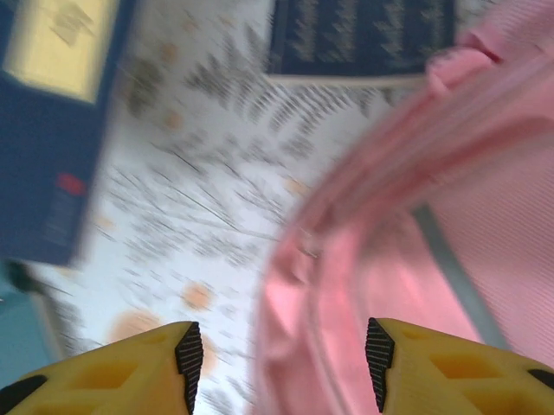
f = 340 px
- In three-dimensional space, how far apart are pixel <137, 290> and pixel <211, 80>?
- About 0.165 m
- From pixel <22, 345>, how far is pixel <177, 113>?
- About 0.196 m
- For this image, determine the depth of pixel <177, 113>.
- About 0.258 m
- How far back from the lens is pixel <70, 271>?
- About 0.248 m
